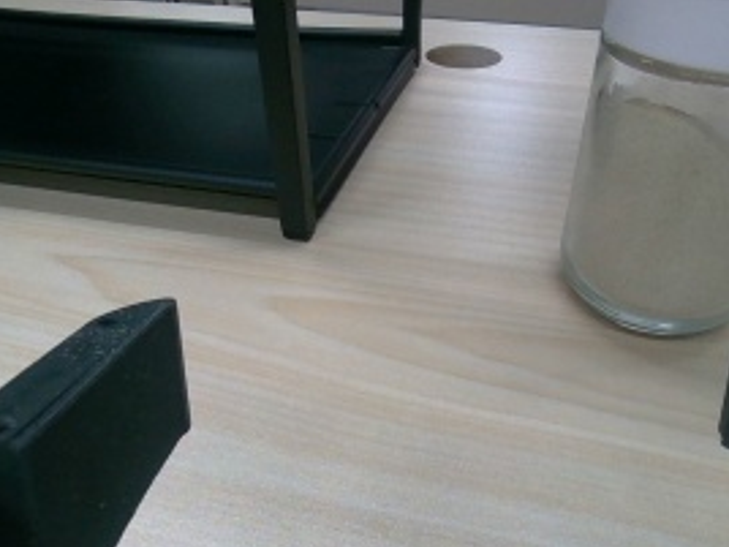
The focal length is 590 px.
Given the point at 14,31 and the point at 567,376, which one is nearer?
the point at 567,376

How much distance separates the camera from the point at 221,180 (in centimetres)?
29.5

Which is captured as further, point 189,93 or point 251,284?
point 189,93

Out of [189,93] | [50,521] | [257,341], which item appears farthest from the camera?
[189,93]

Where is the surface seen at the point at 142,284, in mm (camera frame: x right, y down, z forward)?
(-97, 5, 264)

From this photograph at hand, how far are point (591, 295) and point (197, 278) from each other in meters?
0.168

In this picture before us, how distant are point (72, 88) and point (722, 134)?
386mm

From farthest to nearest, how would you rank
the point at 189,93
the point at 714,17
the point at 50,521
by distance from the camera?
1. the point at 189,93
2. the point at 714,17
3. the point at 50,521

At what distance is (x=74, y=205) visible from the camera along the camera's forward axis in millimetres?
318

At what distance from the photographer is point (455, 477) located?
182mm

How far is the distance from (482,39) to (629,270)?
379 millimetres

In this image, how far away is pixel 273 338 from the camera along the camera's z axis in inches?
9.20

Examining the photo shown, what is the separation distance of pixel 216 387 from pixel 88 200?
0.162m

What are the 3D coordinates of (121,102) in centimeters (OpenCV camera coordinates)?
(-15.3, -10.8, 38.2)

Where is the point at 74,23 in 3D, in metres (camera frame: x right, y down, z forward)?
(-0.241, -0.209, 0.506)

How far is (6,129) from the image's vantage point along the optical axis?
35.2 centimetres

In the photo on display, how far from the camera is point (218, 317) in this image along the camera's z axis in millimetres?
245

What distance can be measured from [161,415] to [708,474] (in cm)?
17.0

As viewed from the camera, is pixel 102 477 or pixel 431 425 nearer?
pixel 102 477

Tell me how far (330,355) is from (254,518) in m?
0.069

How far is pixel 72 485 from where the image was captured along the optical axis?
66 millimetres

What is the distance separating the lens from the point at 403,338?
9.11 inches

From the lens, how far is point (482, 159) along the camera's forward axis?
0.350 meters
